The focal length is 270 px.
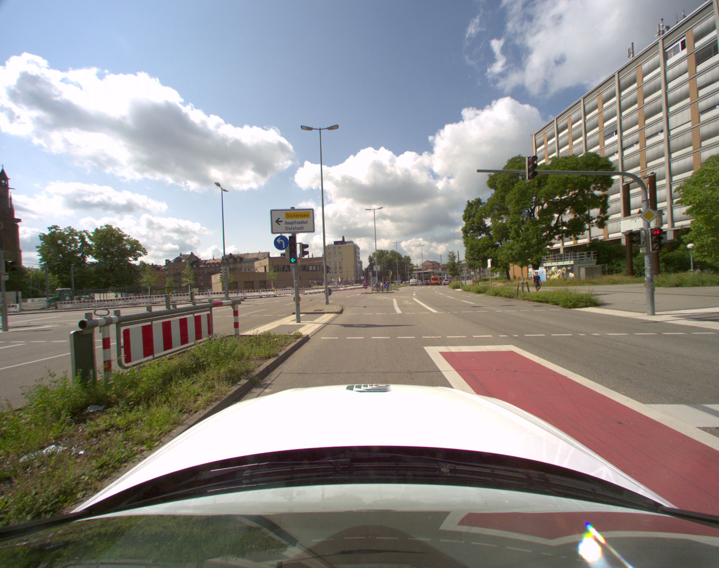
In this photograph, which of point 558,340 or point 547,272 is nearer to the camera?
point 558,340

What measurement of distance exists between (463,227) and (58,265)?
96.6 metres

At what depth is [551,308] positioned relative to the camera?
1346 centimetres

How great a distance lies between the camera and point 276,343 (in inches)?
258

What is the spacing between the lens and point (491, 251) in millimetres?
42858

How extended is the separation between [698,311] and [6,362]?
20386mm

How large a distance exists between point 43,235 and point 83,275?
13937 millimetres

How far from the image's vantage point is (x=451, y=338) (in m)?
7.05

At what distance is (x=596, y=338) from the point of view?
6673 millimetres

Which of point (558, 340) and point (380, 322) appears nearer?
point (558, 340)

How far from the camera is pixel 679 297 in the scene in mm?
13440

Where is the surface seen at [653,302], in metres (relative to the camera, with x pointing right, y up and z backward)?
(13.46, -0.93, -12.54)

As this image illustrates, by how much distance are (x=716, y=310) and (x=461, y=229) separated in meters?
44.1

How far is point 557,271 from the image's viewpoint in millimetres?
32218

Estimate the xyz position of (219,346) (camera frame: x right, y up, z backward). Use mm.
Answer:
(-2748, -1201, -5088)

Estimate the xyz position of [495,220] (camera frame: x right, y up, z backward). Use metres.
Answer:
(20.36, 9.43, -41.76)

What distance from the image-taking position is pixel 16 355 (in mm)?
6573

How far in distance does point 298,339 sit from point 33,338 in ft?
31.4

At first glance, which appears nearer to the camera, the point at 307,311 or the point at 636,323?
the point at 636,323

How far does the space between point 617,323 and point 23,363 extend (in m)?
15.7

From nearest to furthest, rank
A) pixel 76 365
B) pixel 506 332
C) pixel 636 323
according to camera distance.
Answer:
pixel 76 365
pixel 506 332
pixel 636 323

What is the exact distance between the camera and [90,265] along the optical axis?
71014 mm

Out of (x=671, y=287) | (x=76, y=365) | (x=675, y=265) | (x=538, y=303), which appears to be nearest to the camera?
(x=76, y=365)
